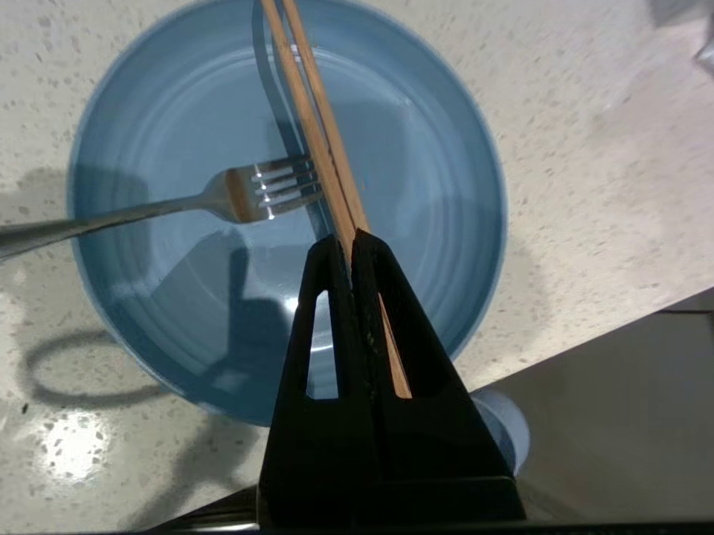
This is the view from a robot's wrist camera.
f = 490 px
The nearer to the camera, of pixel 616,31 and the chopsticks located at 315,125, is the chopsticks located at 315,125.
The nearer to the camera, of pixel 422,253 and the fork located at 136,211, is the fork located at 136,211.
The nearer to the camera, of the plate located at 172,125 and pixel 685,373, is the plate located at 172,125.
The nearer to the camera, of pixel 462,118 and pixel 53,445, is pixel 53,445.
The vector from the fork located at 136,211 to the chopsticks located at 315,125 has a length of 91 mm.
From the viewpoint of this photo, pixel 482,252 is 252 mm away.
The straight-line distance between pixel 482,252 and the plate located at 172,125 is 167 mm.
